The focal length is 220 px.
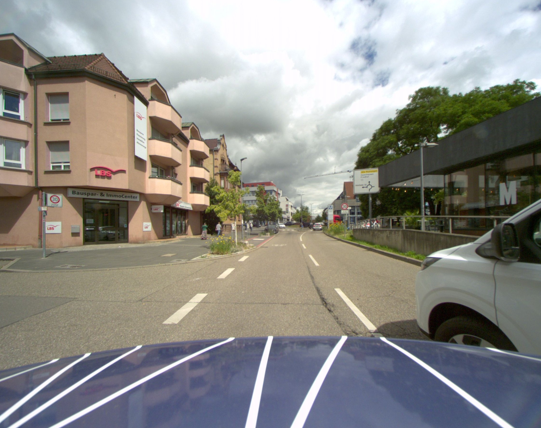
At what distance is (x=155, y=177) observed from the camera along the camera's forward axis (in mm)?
15747

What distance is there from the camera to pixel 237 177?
1301 cm

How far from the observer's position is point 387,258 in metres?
8.98

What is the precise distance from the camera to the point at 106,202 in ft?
46.7

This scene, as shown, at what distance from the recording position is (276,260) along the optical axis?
32.9 feet

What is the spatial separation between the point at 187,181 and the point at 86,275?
1606 cm

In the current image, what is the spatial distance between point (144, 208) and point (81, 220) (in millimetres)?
3530

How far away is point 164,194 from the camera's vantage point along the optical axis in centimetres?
1602

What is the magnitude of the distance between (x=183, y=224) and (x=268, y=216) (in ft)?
40.4

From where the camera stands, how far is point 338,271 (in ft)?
24.1

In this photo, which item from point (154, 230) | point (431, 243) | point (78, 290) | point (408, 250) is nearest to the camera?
point (78, 290)

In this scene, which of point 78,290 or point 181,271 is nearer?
point 78,290

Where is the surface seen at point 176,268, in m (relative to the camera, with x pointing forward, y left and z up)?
(8.57, 3.73, -2.16)

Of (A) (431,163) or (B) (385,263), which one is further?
(A) (431,163)

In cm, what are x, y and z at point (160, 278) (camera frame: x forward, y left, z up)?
(700, 357, -211)

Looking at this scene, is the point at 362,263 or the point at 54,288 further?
the point at 362,263

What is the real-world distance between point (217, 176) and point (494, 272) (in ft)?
96.2

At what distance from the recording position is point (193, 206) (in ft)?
74.4

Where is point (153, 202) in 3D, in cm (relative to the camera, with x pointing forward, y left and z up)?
(1627, 869, 77)

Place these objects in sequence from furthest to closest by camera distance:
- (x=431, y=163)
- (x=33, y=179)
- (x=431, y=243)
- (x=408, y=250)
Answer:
(x=33, y=179) → (x=431, y=163) → (x=408, y=250) → (x=431, y=243)

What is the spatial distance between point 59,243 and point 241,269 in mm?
11861

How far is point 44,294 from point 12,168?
47.6 feet

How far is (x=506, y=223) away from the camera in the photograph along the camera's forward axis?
8.46m
